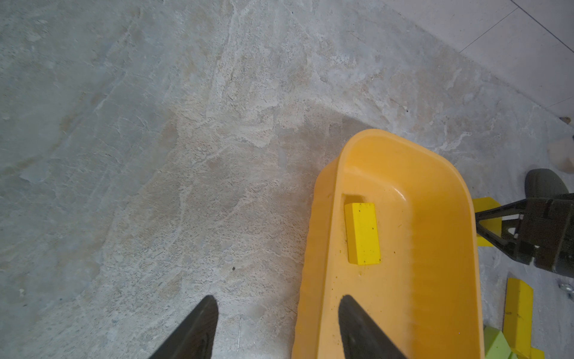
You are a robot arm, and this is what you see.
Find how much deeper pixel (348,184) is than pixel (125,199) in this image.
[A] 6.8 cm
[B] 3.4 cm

[A] 6.8 cm

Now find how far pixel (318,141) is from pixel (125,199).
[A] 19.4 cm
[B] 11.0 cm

[A] 19.4 cm

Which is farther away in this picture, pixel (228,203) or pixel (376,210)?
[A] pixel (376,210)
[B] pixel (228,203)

[A] pixel (376,210)

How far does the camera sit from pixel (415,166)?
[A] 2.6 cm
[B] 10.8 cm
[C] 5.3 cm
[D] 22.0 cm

[D] 22.0 cm

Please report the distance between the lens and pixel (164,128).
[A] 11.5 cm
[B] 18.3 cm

[B] 18.3 cm

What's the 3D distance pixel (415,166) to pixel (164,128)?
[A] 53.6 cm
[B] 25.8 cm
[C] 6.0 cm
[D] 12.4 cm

[B] 25.8 cm

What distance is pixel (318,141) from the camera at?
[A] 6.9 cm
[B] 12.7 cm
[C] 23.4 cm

[C] 23.4 cm

